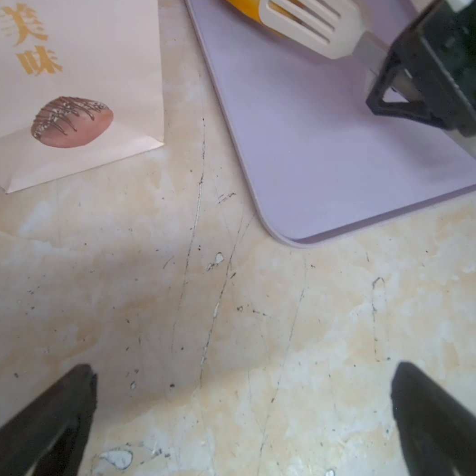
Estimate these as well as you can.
The cream paper bag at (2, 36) is on the left or the right of the end effector?
Answer:
Left.
The lilac tray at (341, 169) is on the left or the right of the end effector?
Answer:
Right.
Report the cream paper bag's offset above or below the gripper's aim line in the gripper's frame.
Answer:
90 millimeters up.
How far ahead of your fingertips is the cream paper bag, counting only the way the gripper faces?
Answer:
About 77 millimeters.
